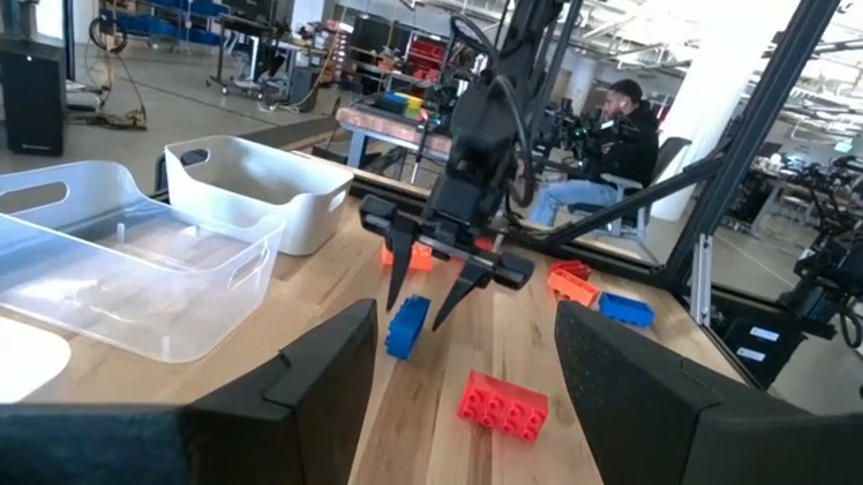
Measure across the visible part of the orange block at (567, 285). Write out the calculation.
Actual size ≈ 6.9 cm
Endpoints: (549, 276), (596, 300)
Apparent size = sqrt((596 - 549)^2 + (300 - 276)^2) = 53 px
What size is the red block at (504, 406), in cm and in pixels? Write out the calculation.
Actual size ≈ 6.3 cm
Endpoints: (464, 392), (544, 421)
Apparent size = sqrt((544 - 464)^2 + (421 - 392)^2) = 85 px
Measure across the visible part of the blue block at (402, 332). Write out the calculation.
Actual size ≈ 5.9 cm
Endpoints: (392, 355), (419, 296)
Apparent size = sqrt((419 - 392)^2 + (355 - 296)^2) = 65 px
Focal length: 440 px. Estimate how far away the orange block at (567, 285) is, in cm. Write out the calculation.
Depth = focal length * actual size / apparent size = 440 * 6.9 / 53 = 57.3 cm
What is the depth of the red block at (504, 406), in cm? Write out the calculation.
Depth = focal length * actual size / apparent size = 440 * 6.3 / 85 = 32.6 cm
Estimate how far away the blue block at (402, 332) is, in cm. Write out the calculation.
Depth = focal length * actual size / apparent size = 440 * 5.9 / 65 = 39.9 cm
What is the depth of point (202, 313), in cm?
29.9
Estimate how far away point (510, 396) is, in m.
0.323
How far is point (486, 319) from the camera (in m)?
0.482
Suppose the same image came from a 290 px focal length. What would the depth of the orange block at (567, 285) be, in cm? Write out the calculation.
Depth = focal length * actual size / apparent size = 290 * 6.9 / 53 = 37.8 cm
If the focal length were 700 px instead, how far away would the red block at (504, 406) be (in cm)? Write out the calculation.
Depth = focal length * actual size / apparent size = 700 * 6.3 / 85 = 51.9 cm
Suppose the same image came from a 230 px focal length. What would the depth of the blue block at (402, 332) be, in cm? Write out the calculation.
Depth = focal length * actual size / apparent size = 230 * 5.9 / 65 = 20.9 cm
